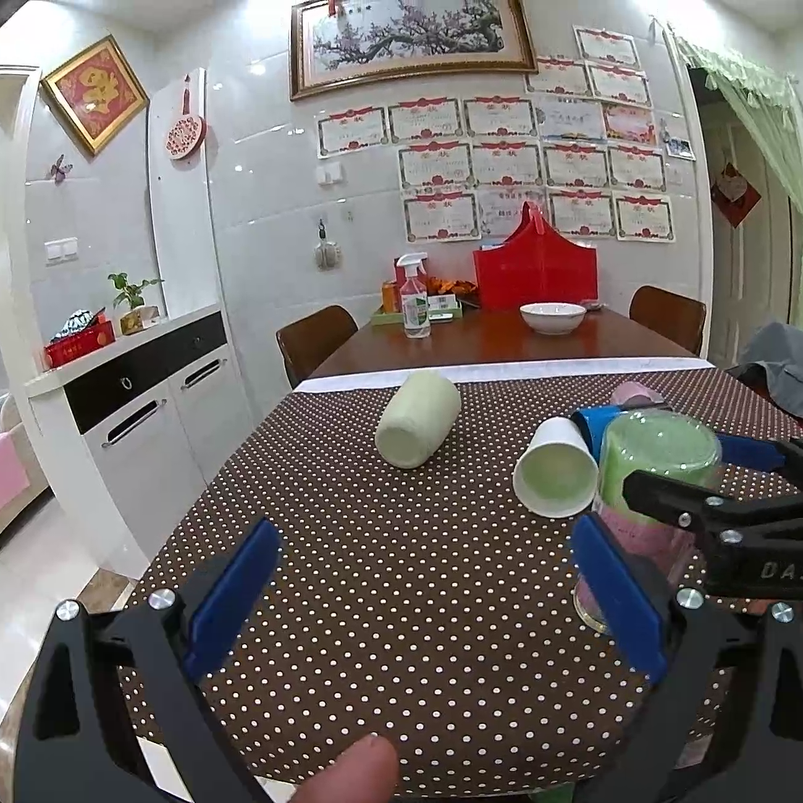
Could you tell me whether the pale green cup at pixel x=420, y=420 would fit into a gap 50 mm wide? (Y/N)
N
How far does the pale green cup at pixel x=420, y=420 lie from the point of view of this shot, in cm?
39.2 cm.
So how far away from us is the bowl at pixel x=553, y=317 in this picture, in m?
Approximately 0.843 m.
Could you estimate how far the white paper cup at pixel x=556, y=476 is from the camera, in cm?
32.2 cm from the camera.
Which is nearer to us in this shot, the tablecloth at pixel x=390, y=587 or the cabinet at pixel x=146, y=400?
It's the tablecloth.
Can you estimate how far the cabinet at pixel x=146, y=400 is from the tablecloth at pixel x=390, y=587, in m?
Somewhere around 1.189 m.
